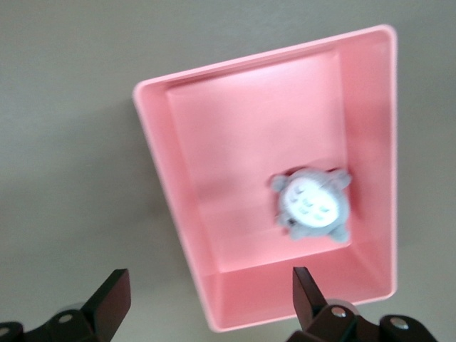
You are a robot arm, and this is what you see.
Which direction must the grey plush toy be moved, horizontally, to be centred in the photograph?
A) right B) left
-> B)
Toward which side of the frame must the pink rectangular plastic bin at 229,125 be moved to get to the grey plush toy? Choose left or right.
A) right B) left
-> A)
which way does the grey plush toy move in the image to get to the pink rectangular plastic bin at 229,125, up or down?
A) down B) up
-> B)
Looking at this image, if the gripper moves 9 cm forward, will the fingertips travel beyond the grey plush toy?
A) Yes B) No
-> B)
